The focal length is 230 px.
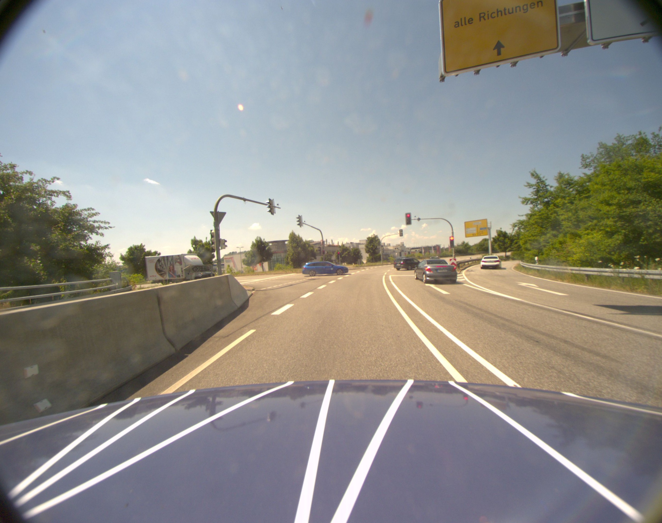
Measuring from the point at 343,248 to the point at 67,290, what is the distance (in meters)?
59.7

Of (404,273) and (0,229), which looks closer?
(0,229)

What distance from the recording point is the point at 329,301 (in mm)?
9045

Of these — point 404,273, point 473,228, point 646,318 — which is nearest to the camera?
point 646,318

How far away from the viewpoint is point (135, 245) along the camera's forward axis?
49.0 m

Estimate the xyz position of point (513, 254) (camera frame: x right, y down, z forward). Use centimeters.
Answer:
(4833, -253, 6185)

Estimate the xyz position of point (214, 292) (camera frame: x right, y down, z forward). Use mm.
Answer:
(-3277, 775, 6443)

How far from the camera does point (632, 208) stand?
1097cm

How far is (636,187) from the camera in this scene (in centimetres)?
1116

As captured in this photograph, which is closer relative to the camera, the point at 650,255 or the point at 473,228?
the point at 650,255

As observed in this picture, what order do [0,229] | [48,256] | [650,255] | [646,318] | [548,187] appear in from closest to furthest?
[646,318], [0,229], [48,256], [650,255], [548,187]

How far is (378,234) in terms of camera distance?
207 ft

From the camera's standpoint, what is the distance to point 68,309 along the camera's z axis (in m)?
6.33

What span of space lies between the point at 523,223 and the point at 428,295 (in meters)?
23.5

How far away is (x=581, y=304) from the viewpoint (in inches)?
293

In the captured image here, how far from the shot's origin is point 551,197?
77.1 ft

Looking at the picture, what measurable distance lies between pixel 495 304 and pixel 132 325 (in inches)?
368

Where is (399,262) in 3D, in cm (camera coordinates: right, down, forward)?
(758, -17, 2634)

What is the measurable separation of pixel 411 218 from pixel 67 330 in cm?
2705

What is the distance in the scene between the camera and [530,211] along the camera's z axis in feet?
85.2

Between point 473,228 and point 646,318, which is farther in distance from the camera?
point 473,228

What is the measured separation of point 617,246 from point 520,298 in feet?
28.5

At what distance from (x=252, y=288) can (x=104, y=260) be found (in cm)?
704
